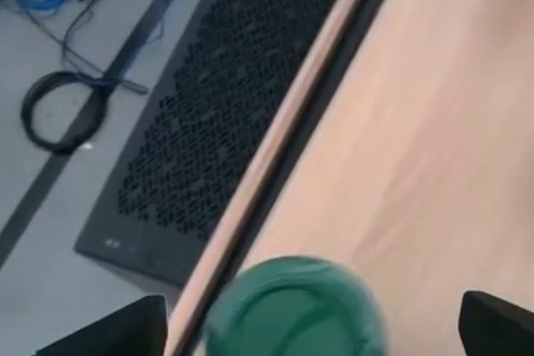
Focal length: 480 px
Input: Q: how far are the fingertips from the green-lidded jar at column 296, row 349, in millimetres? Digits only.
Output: 10
